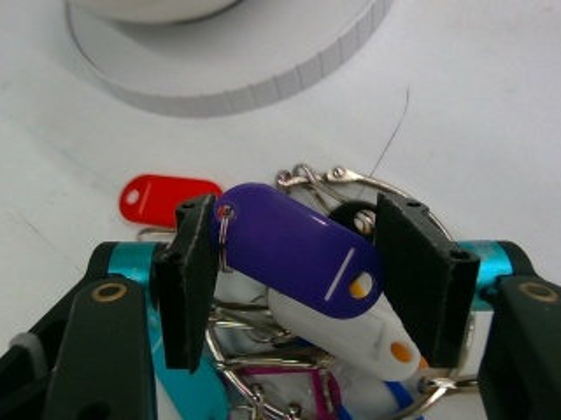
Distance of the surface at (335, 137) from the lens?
That's 15.2 centimeters.
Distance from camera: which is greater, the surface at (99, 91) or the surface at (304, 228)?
Probably the surface at (99, 91).
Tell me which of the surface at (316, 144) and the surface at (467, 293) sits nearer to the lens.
The surface at (467, 293) sits closer.
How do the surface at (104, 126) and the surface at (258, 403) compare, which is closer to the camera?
The surface at (258, 403) is closer to the camera.
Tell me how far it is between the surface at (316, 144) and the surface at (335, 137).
About 0.8 centimeters, straight-line.
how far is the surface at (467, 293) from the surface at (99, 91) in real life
18.1 centimeters
